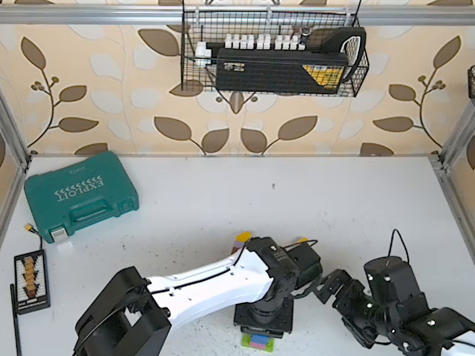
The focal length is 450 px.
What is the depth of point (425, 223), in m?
1.093
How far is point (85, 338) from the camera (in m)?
0.534
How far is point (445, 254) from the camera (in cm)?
103.2
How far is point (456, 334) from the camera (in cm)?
57.8
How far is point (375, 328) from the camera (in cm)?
70.0
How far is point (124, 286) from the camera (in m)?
0.519
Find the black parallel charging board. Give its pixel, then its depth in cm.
(35, 282), 97.2 cm
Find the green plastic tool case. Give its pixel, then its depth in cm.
(68, 201), 107.3 cm
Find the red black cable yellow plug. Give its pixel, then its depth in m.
(41, 247), 1.033 m
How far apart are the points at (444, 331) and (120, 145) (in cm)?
91.8
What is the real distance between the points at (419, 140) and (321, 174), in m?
0.288
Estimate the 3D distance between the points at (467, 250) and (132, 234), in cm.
79.0
